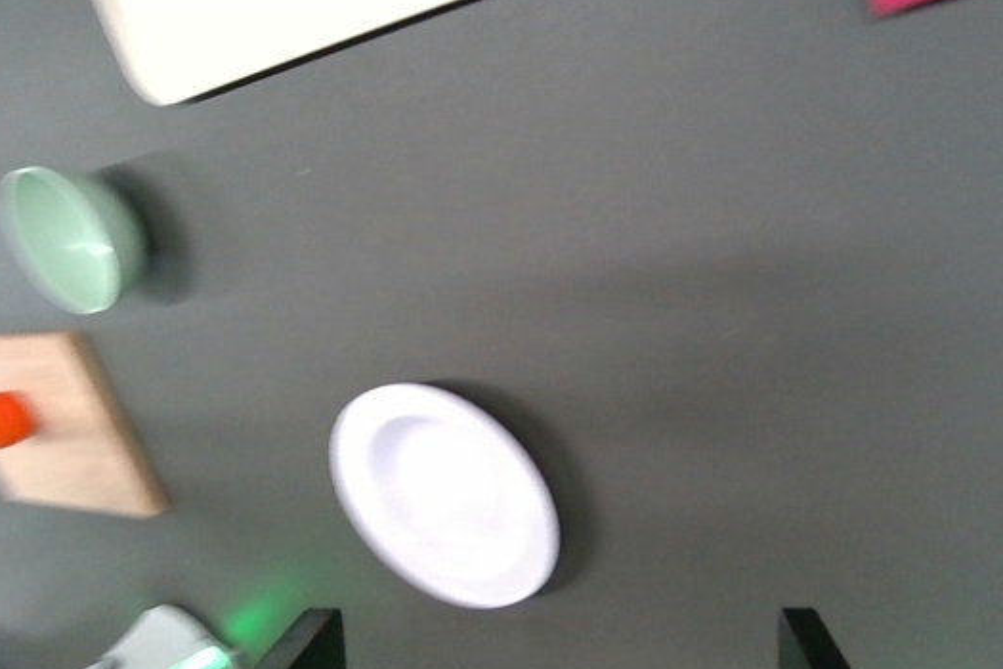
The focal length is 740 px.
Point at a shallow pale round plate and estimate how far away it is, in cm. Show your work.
Location: (448, 499)
Opposite edges: (352, 402), (538, 589)
Span in pixels = sqrt((538 - 352)^2 + (589 - 402)^2) = 264 px
Actual span: about 21.9 cm
Distance from the camera = focal length * actual span / span in pixels = 740 * 21.9 / 264 = 61.4 cm
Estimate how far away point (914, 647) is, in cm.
52.1
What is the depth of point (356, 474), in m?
0.66
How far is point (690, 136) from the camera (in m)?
0.44
